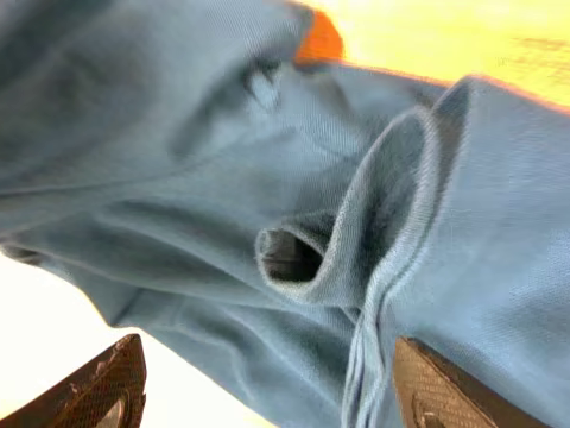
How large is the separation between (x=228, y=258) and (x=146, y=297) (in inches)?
2.68

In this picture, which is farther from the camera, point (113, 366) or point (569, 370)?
point (569, 370)

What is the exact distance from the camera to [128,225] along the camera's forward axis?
9.14 inches

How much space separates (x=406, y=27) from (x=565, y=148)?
3.18 inches

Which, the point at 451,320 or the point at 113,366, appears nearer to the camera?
the point at 113,366

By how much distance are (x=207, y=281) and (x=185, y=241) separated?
0.03 metres

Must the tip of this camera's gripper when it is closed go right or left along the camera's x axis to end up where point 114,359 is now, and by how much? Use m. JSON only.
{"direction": "left", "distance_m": 0.032}

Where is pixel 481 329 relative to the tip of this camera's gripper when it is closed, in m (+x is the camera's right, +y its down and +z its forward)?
(0.089, 0.017, 0.077)

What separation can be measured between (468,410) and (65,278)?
0.27 metres

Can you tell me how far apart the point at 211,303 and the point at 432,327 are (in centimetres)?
12.1

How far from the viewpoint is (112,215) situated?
0.772 ft

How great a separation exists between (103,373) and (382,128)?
145 mm

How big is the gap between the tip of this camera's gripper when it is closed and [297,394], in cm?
13.7

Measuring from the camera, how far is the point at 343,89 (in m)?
0.18

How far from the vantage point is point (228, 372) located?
22.9cm

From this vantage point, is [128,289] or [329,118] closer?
[329,118]

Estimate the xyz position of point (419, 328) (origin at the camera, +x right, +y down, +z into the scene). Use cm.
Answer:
(6.2, 5.3, 17.8)

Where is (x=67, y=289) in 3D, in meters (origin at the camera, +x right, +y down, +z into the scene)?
(-0.156, 0.054, 0.271)

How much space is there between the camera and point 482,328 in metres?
0.17

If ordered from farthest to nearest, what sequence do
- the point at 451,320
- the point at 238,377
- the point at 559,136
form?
the point at 238,377 → the point at 451,320 → the point at 559,136

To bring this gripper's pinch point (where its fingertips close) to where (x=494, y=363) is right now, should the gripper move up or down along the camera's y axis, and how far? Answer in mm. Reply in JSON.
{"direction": "down", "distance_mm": 32}

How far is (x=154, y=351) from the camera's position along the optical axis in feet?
0.82

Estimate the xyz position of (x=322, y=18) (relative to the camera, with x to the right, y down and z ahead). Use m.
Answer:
(0.018, -0.092, 0.181)

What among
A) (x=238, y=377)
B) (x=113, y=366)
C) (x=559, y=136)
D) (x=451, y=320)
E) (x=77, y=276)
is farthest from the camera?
(x=77, y=276)

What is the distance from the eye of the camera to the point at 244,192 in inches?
8.16

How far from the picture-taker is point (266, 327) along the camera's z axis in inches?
8.39

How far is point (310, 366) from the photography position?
20.4 cm
